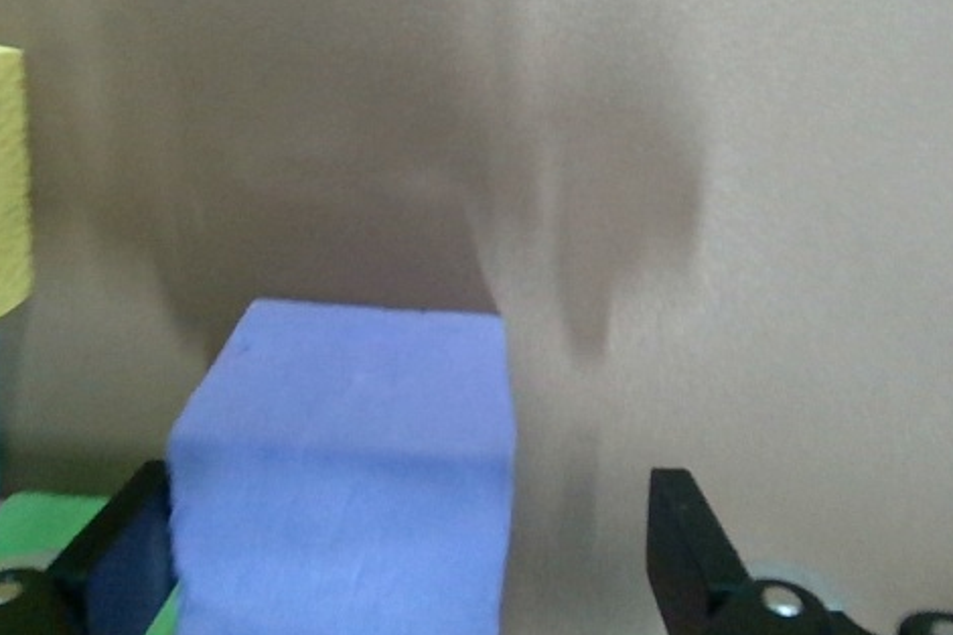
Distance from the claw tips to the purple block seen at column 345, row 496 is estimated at 41 millimetres.
